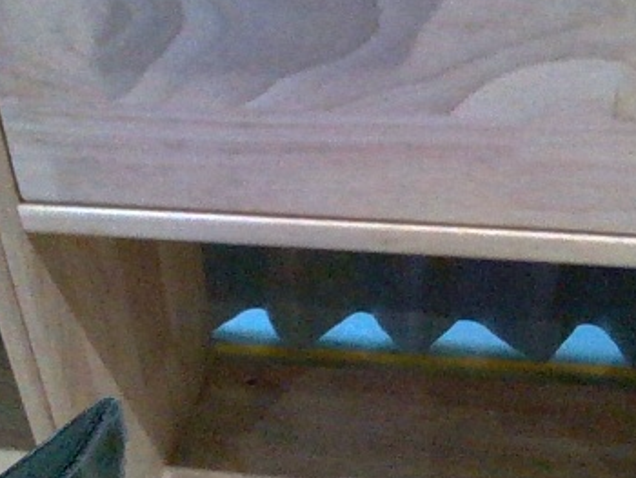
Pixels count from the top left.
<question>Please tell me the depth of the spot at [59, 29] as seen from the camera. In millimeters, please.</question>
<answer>376 millimetres</answer>
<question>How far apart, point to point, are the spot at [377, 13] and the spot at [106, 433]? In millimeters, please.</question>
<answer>284 millimetres</answer>
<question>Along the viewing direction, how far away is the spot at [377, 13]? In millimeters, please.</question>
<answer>342 millimetres</answer>
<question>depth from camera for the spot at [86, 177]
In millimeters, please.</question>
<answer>413 millimetres</answer>
